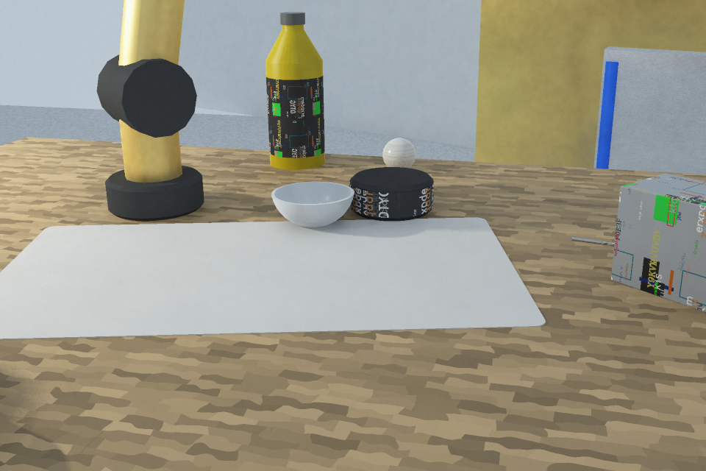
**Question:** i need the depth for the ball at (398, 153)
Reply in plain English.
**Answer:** The ball at (398, 153) sits about 952 millimeters away.

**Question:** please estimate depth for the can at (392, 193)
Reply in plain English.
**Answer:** 780 millimeters or so.

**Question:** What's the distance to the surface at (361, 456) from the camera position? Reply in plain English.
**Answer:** Depth: 426 millimeters.

